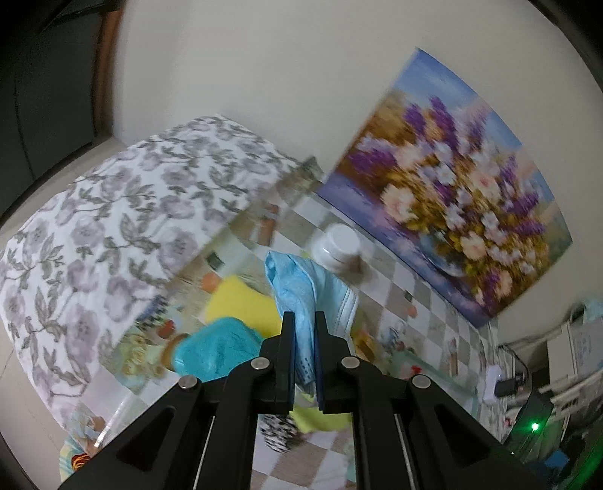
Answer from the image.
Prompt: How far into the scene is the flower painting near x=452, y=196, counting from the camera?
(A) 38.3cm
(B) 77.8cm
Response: A

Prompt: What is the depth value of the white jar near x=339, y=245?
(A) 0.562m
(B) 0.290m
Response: B

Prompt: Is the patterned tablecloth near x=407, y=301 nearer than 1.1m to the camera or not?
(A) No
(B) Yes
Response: B

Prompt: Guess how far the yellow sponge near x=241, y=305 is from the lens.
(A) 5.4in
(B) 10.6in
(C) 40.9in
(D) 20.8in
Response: B

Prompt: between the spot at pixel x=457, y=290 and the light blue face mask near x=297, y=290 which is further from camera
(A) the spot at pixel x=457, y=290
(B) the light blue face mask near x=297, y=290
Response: A

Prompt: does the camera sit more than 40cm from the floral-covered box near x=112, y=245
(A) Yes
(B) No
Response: B

